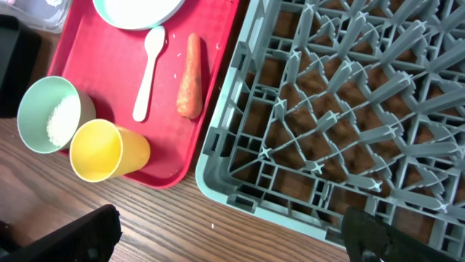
If arms enter from the left and right edges of the photo and the nearer arm always does the grasp, should the right arm take the red serving tray at [100, 55]? No.
After a quarter turn to the left, which edge would the red serving tray at [100, 55] be closer to, the top or bottom? Bottom.
